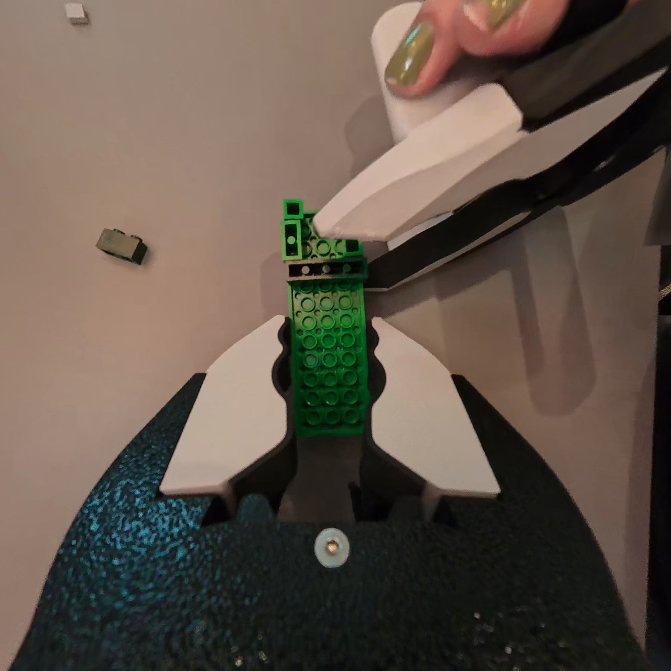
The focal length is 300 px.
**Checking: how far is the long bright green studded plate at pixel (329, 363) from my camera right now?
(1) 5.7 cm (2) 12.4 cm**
2

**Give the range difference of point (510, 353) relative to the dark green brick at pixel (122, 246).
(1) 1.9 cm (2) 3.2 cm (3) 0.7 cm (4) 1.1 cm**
2

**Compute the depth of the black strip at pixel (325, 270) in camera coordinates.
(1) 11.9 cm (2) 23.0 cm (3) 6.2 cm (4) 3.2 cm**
1

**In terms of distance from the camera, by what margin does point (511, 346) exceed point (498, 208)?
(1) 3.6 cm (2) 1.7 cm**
1

